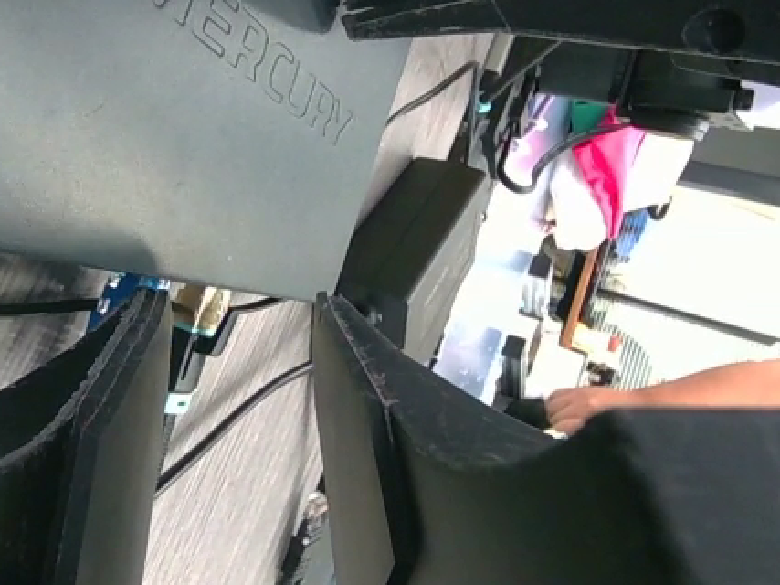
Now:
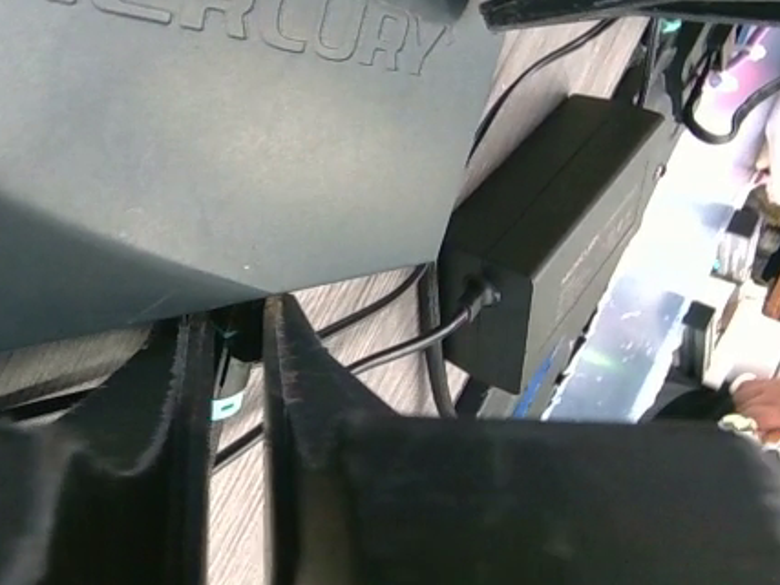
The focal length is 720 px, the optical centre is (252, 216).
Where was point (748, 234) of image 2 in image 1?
[544, 276]
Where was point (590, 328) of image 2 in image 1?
[439, 351]
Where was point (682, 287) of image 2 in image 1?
[499, 324]
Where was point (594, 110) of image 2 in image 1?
[435, 169]
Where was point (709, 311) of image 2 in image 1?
[521, 342]
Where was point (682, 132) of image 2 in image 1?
[495, 187]
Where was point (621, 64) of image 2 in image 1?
[452, 133]
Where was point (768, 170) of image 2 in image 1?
[554, 222]
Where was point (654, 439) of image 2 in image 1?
on the gripper
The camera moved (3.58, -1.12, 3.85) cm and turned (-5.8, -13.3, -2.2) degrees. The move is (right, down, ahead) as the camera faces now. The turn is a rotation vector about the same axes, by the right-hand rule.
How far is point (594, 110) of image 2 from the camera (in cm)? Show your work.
In image 1: (435, 169)
Lens distortion: small
Without the rotation = (435, 169) rotated by (5.8, 13.3, 2.2) degrees = (635, 98)
Shift in x = 635 - 594 = 41 px
Pixels from centre = 635 - 252 = 383 px
Depth = (focal length · move right - pixels from centre · move ahead) / shift = (720 · 3.58 - 383 · 3.85) / 41 = (2577.6 - 1474.55) / 41 = 1103.05 / 41 = 26.9 cm
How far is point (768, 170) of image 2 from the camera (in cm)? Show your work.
In image 1: (554, 222)
Lens distortion: too large to triangulate
Depth ≈ 77.4 cm
